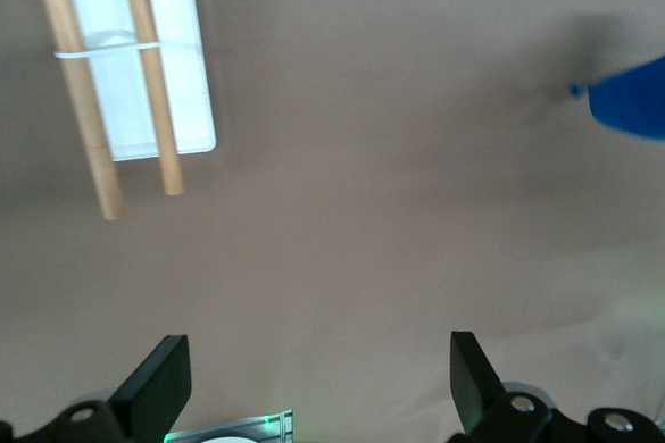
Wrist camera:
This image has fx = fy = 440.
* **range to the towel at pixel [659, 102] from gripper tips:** 16 in
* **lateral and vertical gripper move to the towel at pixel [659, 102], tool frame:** 12 in right / 4 in up
